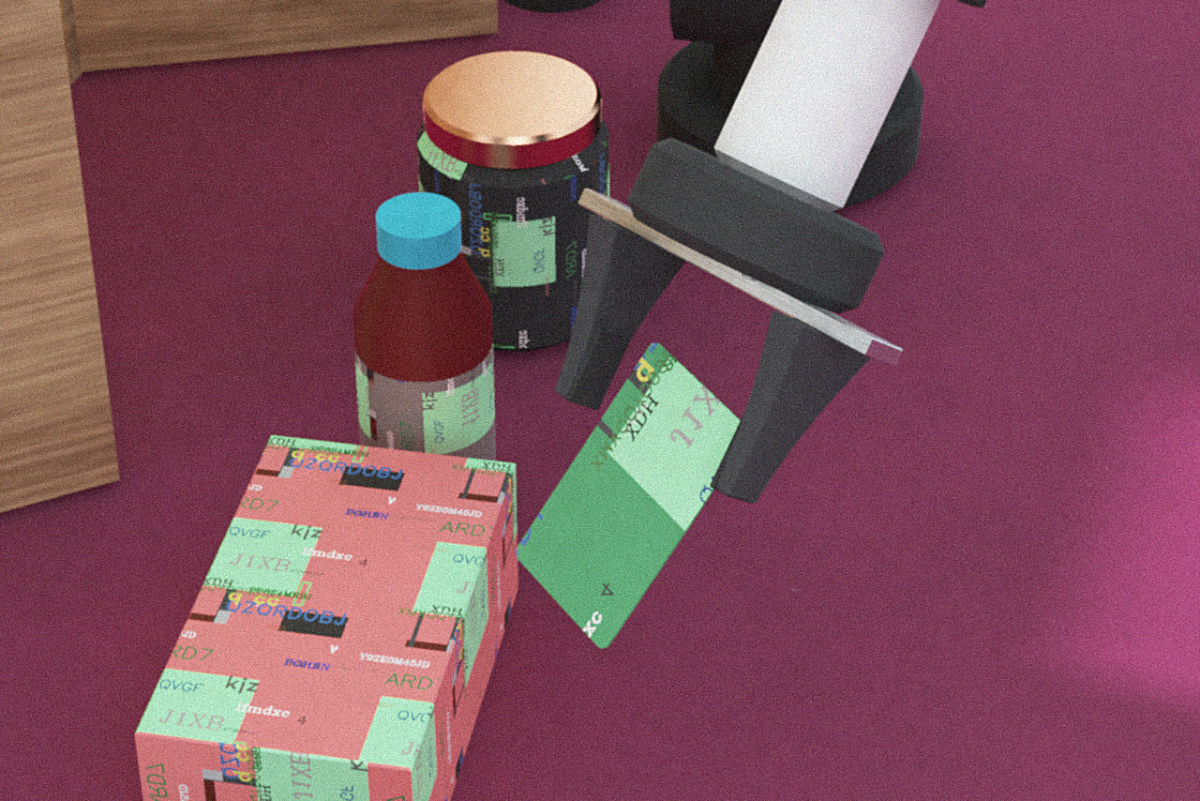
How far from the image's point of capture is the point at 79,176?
1.021 meters

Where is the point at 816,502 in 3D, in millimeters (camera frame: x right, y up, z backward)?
(83, -39, -1098)

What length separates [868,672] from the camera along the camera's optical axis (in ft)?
3.348

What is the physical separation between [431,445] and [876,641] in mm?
176

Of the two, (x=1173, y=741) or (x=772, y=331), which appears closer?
(x=772, y=331)

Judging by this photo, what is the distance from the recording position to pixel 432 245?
1.002 m

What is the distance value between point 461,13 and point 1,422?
397 millimetres

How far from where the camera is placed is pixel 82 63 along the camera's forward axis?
4.433 ft

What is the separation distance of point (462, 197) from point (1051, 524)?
0.264m

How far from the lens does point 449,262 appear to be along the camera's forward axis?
1.014 m

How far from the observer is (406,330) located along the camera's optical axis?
1014mm

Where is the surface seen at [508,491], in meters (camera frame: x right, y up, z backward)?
(-0.032, -0.032, -1.013)

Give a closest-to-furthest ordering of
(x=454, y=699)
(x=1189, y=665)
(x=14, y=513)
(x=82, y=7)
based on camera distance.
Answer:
(x=454, y=699) < (x=1189, y=665) < (x=14, y=513) < (x=82, y=7)

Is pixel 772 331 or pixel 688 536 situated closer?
pixel 772 331

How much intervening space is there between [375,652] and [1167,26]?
635 mm

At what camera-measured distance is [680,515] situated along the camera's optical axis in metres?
0.892

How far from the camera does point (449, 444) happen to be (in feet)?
3.421

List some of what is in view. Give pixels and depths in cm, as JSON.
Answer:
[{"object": "jar", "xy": [518, 183], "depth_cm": 112.3}, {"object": "box", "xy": [338, 631], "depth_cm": 94.7}]
